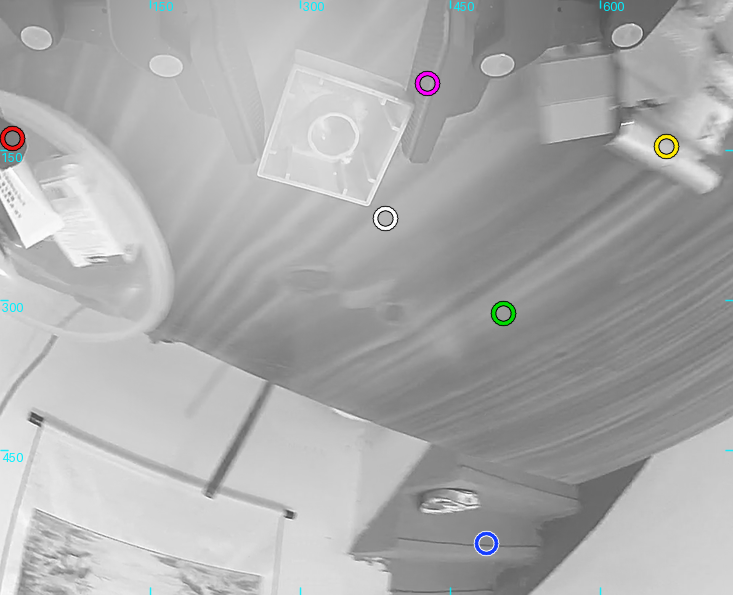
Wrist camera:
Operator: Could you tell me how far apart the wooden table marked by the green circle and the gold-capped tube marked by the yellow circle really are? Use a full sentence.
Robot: Taking depth into account, the wooden table marked by the green circle and the gold-capped tube marked by the yellow circle are 6.6 inches apart.
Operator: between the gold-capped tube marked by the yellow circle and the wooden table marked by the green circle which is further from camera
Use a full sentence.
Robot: Of the gold-capped tube marked by the yellow circle and the wooden table marked by the green circle, the more distant from the viewpoint is the wooden table.
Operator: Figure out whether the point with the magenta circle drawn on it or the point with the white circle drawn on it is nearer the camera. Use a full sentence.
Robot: Of the point with the white circle drawn on it and the point with the magenta circle drawn on it, the one in front from the camera's view is the point with the magenta circle drawn on it.
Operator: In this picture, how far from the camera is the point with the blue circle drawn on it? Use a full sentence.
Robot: The distance between the lens and the point with the blue circle drawn on it is 58.1 inches.
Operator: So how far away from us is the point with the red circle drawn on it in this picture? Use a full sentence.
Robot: In this image, the depth of the point with the red circle drawn on it is roughly 5.0 inches.
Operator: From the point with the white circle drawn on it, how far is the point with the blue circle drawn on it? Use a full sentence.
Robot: In the real scene, the point with the white circle drawn on it and the point with the blue circle drawn on it are separated by 64.6 inches, point to point.
